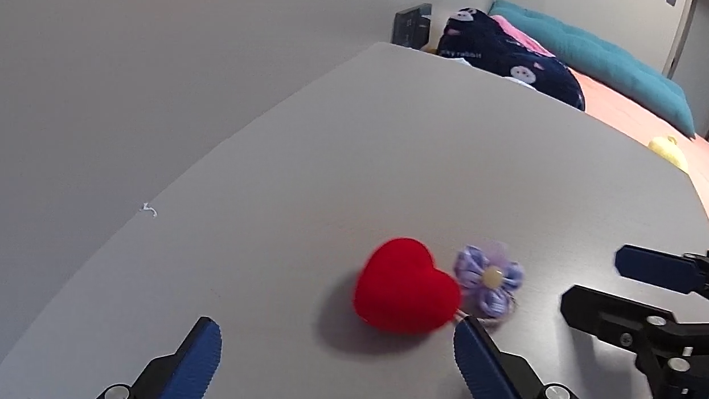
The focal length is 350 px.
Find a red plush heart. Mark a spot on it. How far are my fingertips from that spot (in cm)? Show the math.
Where the fingertips would meet: at (338, 330), depth ≈ 13.1 cm
Red plush heart: at (401, 293), depth ≈ 14.4 cm
Forward = object depth - fingertip depth = 14.4 - 13.1 = 1.3 cm
Right of the fingertips ≈ 2.6 cm
Down from the fingertips ≈ -1.2 cm
Straight-line distance = √(forward² + right² + down²) = √(1.3² + 2.6² + (-1.2)²) = 3.1 cm
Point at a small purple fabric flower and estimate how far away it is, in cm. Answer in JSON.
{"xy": [487, 275], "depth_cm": 16.4}
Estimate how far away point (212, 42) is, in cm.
19.1
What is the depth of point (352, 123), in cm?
27.4
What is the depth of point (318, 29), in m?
0.291
